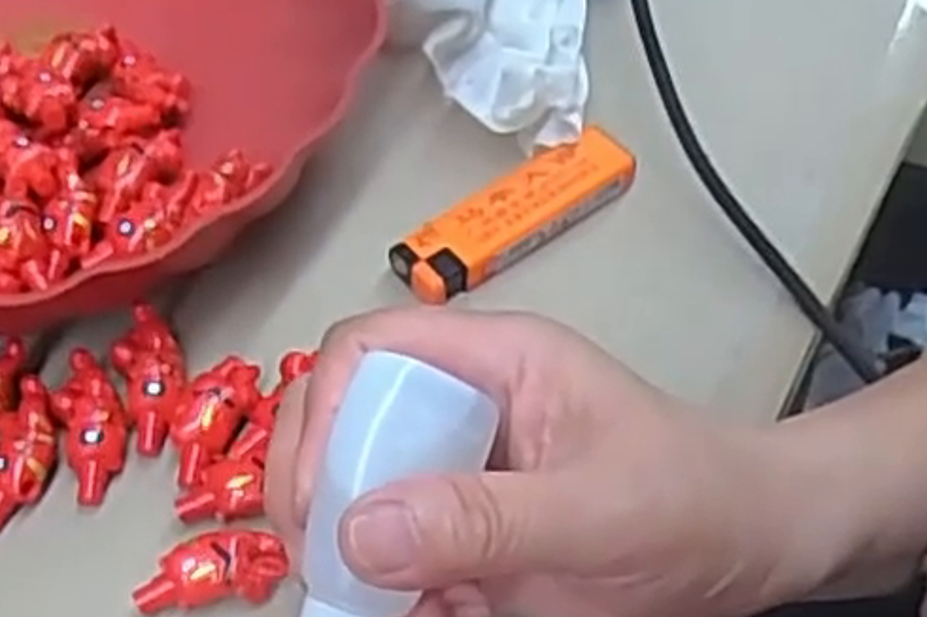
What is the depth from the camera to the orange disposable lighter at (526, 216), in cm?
38.1
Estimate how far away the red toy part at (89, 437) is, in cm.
34.7
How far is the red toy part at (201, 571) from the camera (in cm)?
32.6
